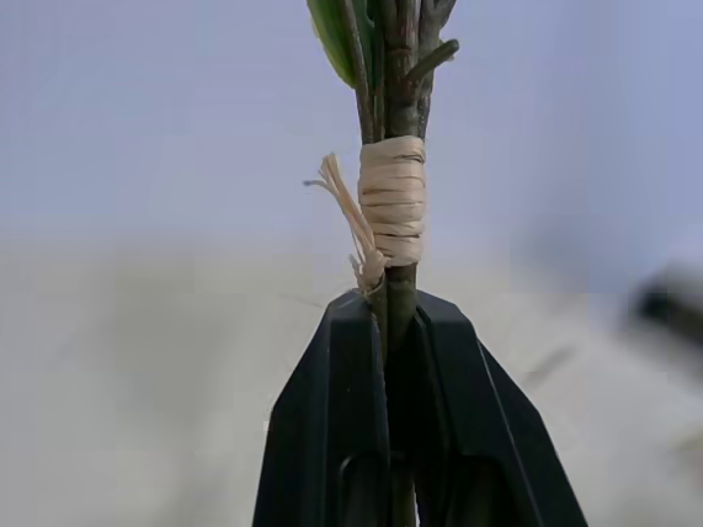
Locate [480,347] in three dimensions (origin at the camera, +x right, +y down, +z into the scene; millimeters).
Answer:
(19, 13, 72)

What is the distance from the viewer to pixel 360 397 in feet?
0.202

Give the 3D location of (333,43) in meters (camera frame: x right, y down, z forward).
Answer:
(-0.003, -0.038, 0.085)

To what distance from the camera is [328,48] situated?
87 millimetres

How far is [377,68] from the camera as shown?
8.3 cm

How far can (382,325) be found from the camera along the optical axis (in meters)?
0.083

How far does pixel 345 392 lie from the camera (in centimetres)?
6.2

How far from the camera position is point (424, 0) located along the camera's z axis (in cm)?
8.2

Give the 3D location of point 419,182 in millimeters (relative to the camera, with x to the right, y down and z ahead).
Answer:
(12, -14, 83)

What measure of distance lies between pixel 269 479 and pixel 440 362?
0.028m

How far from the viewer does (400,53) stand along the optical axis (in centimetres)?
8.2

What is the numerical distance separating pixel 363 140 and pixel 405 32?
0.062 ft

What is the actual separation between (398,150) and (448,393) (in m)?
0.041

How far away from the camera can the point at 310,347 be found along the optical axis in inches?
2.81

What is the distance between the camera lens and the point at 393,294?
0.083 meters

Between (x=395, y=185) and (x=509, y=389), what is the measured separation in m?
0.037
